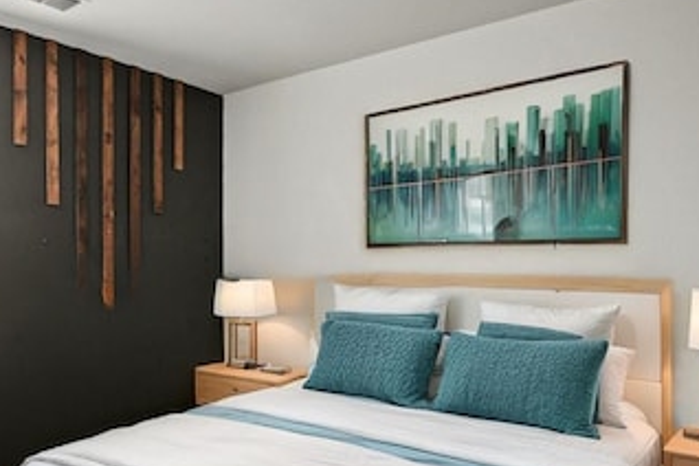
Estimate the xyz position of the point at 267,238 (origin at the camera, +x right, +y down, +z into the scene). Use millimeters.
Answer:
(-593, 43, 4437)

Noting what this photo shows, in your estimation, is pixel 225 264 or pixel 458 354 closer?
pixel 458 354

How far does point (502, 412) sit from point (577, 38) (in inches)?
73.1

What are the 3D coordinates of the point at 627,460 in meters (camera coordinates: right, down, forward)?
(0.97, 0.82, 2.49)

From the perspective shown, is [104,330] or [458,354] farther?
[104,330]

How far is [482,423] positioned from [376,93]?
2.09 metres

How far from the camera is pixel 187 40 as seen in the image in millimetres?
3591

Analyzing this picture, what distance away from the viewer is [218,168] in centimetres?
466

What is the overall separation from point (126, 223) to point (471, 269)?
6.80ft

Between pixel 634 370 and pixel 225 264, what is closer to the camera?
pixel 634 370

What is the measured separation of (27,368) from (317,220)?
6.53 ft

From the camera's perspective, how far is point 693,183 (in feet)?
10.4

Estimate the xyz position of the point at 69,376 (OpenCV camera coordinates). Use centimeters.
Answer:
(-162, 83, 348)

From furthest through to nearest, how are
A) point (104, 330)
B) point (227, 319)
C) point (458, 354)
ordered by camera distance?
point (227, 319) > point (104, 330) > point (458, 354)

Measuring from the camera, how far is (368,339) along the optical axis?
3262mm

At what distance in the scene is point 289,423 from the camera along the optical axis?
8.71 ft

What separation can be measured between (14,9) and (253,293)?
82.2 inches

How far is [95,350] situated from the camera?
365cm

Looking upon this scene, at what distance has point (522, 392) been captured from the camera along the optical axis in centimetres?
278

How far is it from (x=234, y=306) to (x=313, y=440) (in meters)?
1.74

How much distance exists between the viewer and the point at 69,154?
353 cm

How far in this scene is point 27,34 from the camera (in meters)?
3.32

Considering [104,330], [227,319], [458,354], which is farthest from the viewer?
[227,319]
